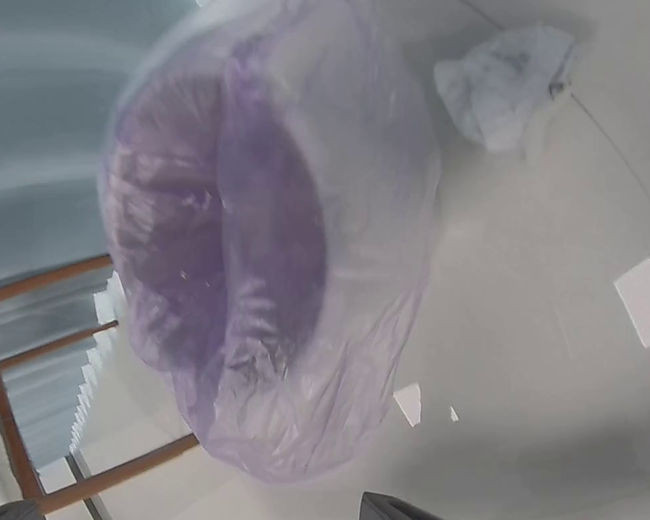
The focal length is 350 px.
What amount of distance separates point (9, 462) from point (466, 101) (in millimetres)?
657

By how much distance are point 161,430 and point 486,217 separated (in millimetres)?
977

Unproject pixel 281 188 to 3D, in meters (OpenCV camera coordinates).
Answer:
(-0.019, -0.033, 0.161)

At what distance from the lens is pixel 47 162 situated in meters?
0.387

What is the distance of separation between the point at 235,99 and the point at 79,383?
149.2 centimetres

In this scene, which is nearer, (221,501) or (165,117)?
(165,117)

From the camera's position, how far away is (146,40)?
1.193ft

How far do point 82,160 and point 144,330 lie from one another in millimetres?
344

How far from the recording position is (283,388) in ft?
0.583

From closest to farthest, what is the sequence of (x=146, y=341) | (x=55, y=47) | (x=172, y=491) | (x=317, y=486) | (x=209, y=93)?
(x=209, y=93) → (x=146, y=341) → (x=55, y=47) → (x=317, y=486) → (x=172, y=491)

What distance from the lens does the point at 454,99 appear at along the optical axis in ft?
0.927

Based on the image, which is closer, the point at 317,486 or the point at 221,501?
the point at 317,486

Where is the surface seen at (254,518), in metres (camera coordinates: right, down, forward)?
(-0.128, 0.593, 0.652)

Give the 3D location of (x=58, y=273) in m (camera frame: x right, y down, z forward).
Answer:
(-0.482, 0.005, 0.516)

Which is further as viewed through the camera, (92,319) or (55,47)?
(92,319)

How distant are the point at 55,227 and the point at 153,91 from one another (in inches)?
18.98

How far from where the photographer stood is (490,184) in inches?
12.98

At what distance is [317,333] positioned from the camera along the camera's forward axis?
166 millimetres

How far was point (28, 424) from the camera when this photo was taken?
106.0 cm

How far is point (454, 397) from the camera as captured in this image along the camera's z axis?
37.4cm

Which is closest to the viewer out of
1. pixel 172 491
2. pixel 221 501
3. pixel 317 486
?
pixel 317 486

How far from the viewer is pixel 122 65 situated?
444mm

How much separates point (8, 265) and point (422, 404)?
662 mm
